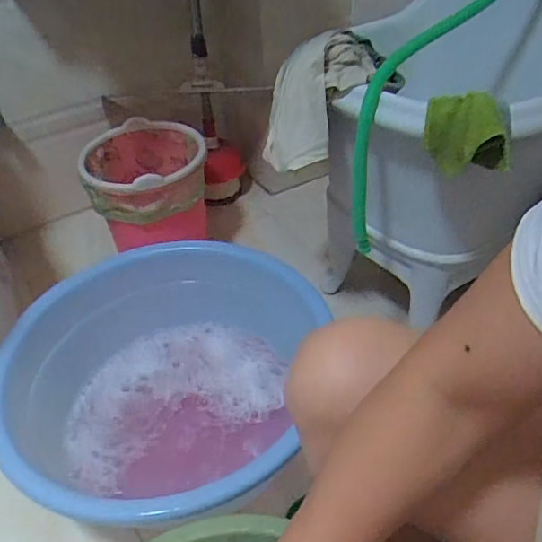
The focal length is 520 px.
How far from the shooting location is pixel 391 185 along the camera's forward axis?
0.772m

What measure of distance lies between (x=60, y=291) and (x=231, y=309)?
30.0cm

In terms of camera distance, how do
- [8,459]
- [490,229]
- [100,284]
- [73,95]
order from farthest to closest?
[73,95]
[100,284]
[490,229]
[8,459]

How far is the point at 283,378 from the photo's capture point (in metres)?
0.912

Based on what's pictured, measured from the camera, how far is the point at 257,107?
48.64 inches

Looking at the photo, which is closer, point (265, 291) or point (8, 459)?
point (8, 459)

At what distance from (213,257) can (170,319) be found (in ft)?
0.494

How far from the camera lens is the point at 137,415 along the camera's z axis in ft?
2.888

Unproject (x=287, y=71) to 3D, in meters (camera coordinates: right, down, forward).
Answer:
(0.024, -0.292, 0.762)

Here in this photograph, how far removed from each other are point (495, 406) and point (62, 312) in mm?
767

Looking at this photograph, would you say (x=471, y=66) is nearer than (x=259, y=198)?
Yes

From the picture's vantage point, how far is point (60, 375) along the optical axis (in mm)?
898

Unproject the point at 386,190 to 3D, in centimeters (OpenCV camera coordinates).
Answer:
(17.3, -12.0, 78.0)

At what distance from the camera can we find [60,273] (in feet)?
4.294

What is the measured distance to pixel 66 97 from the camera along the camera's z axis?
47.54 inches

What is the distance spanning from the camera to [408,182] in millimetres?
768

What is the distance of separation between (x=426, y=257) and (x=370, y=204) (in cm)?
13.6

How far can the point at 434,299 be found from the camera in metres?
0.919

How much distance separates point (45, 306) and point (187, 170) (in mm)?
366

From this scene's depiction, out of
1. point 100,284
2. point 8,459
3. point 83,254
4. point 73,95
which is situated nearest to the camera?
point 8,459

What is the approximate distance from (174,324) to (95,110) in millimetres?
606

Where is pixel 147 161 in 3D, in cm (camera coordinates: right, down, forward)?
(-27.7, -24.7, 117.0)

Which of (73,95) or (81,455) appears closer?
(81,455)
